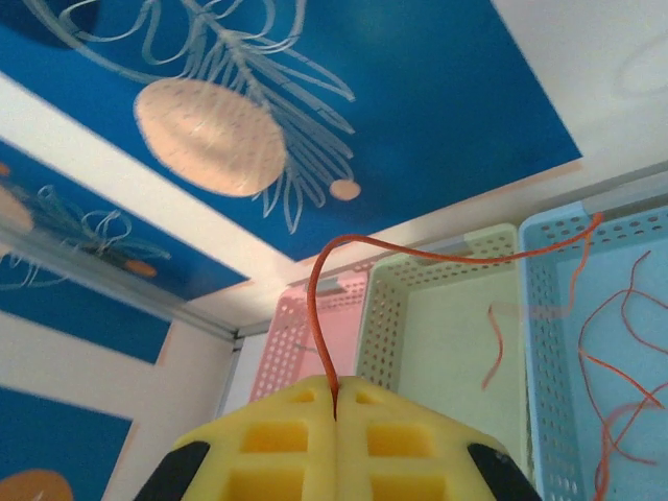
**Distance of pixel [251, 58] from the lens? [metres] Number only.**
0.356

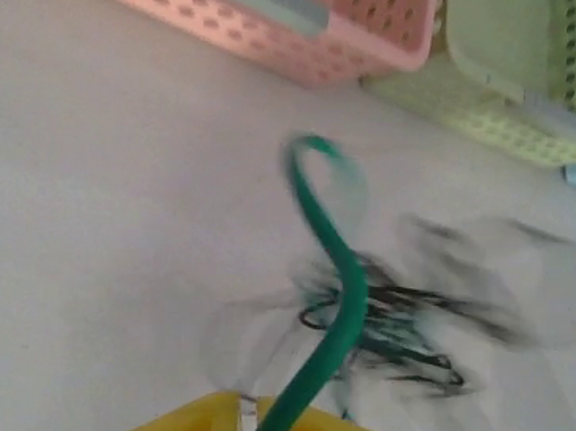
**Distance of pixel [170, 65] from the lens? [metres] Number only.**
0.332

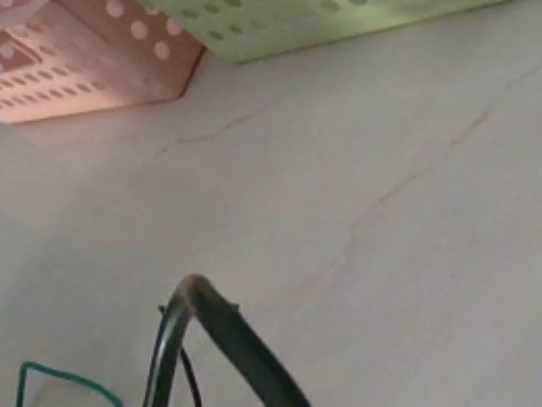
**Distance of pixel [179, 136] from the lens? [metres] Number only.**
0.421

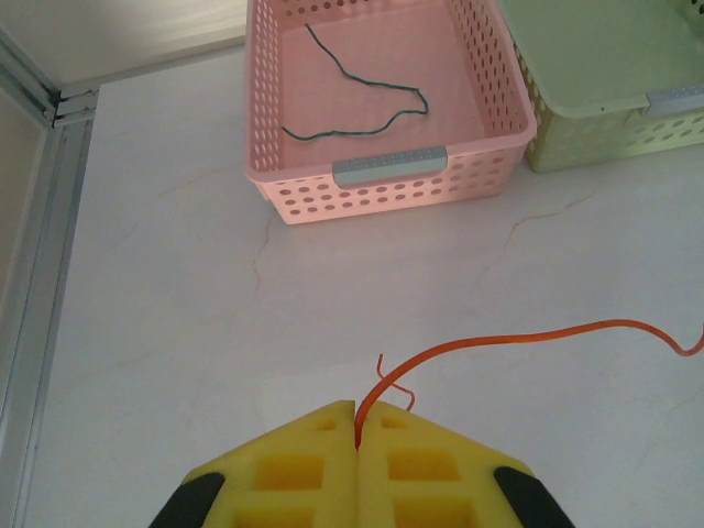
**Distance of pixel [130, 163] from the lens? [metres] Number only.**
0.447

